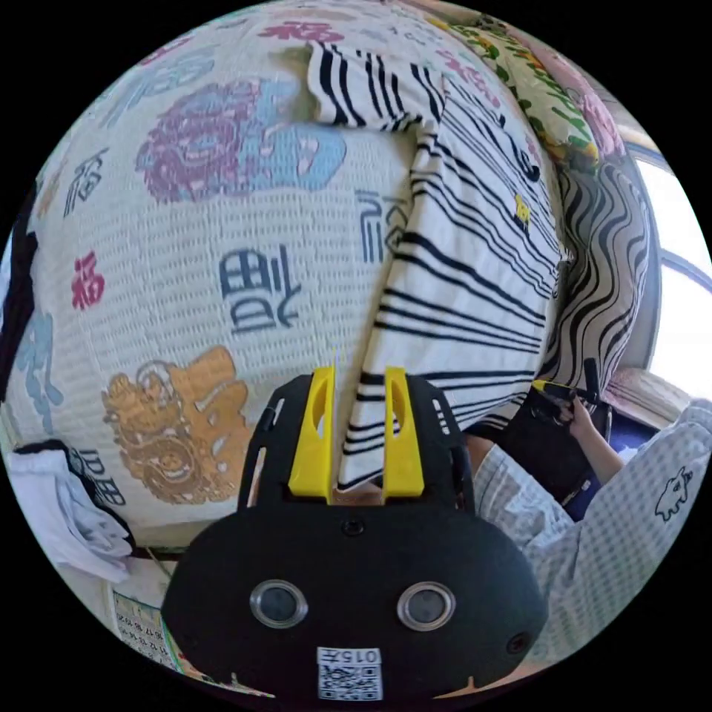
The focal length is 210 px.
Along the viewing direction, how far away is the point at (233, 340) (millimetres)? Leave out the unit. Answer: 148
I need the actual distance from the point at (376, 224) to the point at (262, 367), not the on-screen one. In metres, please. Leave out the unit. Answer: 0.163
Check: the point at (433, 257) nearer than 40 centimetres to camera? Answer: yes
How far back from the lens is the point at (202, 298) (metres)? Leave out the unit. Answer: 0.127
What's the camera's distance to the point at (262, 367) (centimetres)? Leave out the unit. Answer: 16.5
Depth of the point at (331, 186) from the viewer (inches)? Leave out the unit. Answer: 5.4
